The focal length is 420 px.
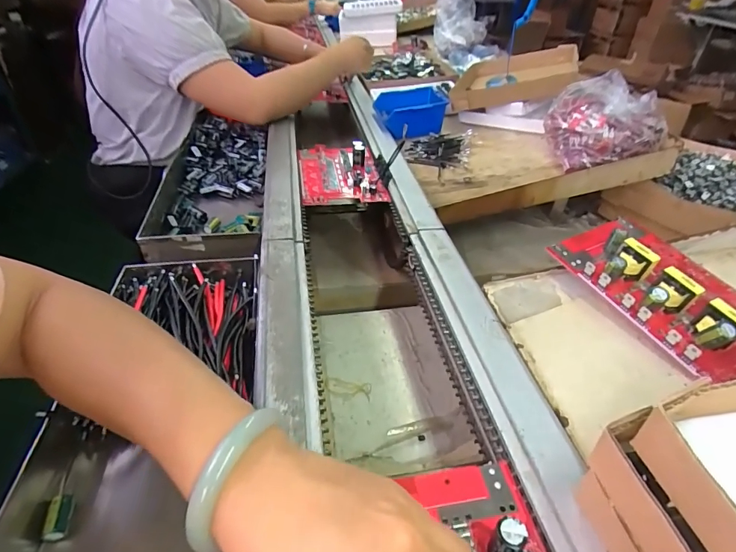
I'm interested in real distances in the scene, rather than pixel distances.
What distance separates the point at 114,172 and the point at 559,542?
1085mm

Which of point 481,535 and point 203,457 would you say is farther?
point 481,535

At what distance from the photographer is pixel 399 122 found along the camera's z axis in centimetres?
81.7

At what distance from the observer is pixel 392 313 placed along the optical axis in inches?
22.74

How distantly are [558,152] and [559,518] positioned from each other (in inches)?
23.20

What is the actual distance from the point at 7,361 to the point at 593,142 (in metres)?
0.74

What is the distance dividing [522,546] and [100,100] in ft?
3.47

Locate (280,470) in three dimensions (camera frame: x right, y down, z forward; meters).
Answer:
(-0.041, 0.092, 0.198)

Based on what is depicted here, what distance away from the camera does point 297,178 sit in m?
0.67

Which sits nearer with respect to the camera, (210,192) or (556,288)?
(556,288)

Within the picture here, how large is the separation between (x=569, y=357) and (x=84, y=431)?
0.43m

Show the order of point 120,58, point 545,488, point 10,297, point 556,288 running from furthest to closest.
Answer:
point 120,58 → point 556,288 → point 545,488 → point 10,297

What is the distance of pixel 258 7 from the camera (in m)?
2.20

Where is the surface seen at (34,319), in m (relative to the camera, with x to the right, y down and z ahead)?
(-0.203, 0.027, 0.255)

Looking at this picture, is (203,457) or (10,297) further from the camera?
(10,297)

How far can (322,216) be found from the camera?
736 mm

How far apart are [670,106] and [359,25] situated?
1106 mm

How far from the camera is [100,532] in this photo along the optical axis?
36.1 cm

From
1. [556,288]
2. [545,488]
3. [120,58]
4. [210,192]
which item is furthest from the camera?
[120,58]

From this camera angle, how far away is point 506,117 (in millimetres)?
820

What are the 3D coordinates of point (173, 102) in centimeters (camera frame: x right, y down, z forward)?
(-39.3, -35.0, 84.5)

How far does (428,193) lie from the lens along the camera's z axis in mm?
681

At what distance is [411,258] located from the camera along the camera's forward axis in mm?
523
